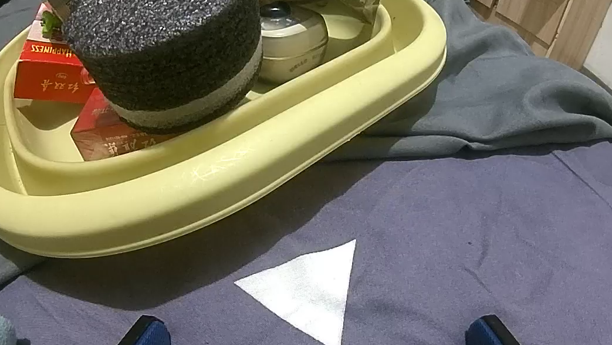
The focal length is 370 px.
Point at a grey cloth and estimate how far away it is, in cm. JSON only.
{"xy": [501, 96], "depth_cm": 17.3}
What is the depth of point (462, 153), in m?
0.151
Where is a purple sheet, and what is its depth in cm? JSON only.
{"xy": [462, 284], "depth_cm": 11.1}
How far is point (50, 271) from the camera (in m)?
0.100
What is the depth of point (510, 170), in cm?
14.7
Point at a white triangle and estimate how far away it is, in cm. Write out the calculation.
Pixel: (308, 291)
Opposite edges: (236, 281), (347, 296)
Apparent span = √((347 − 236)² + (296 − 281)²) = 112 px
Physical span ≈ 3.3 cm
Distance = focal length × physical span / apparent span = 370 × 3.3 / 112 = 10.9 cm
